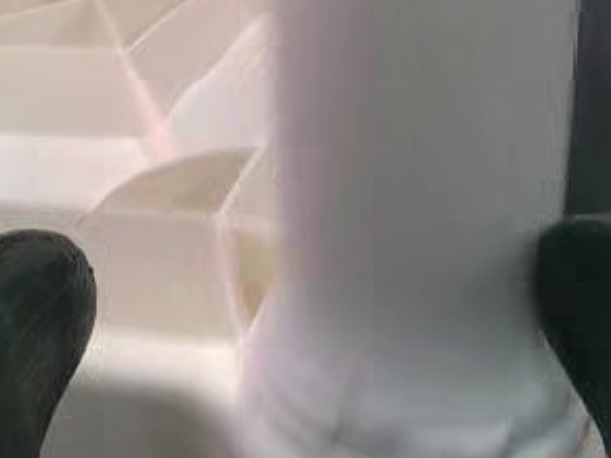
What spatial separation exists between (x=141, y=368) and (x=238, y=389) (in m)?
0.01

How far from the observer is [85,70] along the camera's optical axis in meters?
0.28

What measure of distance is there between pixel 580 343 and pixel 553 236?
1.2 cm

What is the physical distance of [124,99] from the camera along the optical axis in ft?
0.89

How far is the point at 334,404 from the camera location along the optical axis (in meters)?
0.10

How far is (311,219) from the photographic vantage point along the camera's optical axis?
0.319ft

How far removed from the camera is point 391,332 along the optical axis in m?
0.10

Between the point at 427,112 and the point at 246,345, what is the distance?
45 millimetres

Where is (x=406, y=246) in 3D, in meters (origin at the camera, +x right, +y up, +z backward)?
(0.011, -0.002, -0.094)

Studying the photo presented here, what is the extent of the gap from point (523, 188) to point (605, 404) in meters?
0.02

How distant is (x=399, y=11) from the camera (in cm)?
8.3

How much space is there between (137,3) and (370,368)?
0.28 m

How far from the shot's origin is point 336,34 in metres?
0.09

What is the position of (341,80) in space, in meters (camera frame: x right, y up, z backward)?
(0.004, 0.016, -0.088)

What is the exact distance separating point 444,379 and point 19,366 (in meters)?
0.05

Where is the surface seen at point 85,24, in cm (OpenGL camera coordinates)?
(-9.0, 8.4, -33.5)

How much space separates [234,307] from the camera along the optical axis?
136 millimetres

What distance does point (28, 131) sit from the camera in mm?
281
